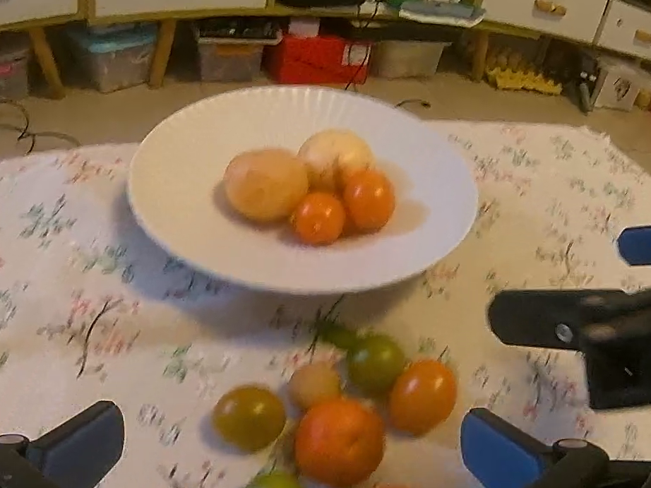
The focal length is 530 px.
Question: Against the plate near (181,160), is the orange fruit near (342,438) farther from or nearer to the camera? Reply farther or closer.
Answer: closer

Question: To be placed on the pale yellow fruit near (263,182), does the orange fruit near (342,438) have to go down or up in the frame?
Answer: up

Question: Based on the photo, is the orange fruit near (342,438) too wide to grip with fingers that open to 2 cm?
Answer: yes

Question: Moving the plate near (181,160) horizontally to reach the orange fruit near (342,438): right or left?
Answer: right

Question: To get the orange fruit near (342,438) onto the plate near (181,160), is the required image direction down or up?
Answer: up

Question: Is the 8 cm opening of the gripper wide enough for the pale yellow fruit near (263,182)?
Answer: yes

